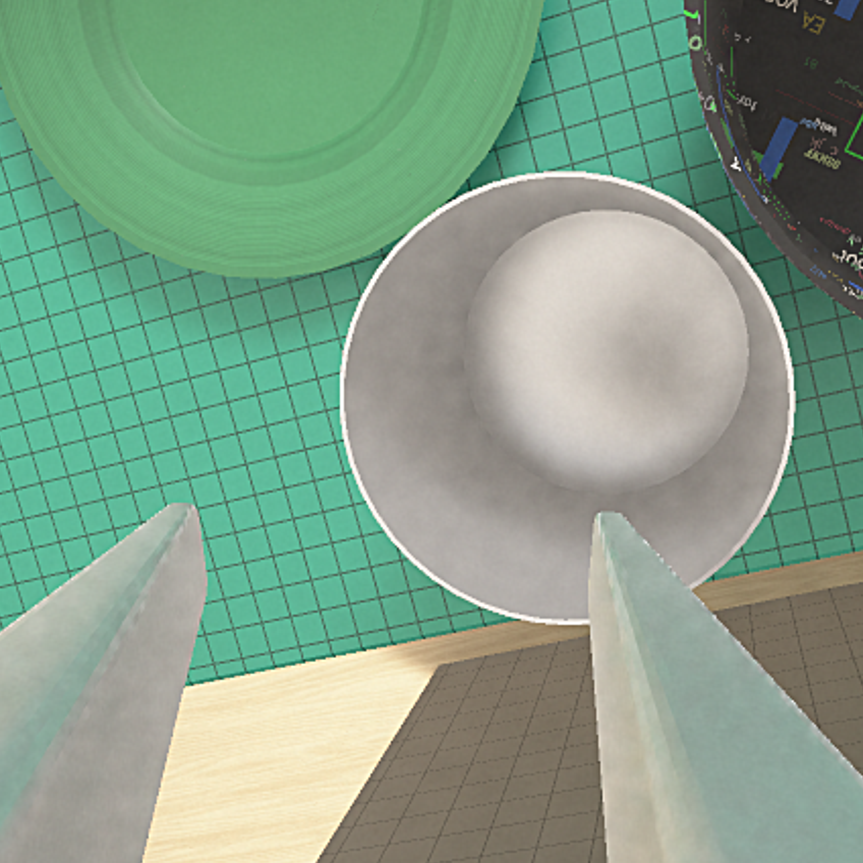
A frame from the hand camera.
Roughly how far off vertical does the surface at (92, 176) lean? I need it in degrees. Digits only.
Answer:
73
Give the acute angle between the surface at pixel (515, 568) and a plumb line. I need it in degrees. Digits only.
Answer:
1
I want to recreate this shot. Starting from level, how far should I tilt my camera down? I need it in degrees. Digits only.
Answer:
74
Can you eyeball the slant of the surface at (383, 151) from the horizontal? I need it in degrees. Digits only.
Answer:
21
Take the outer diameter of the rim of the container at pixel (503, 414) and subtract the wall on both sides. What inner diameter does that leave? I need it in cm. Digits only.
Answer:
9
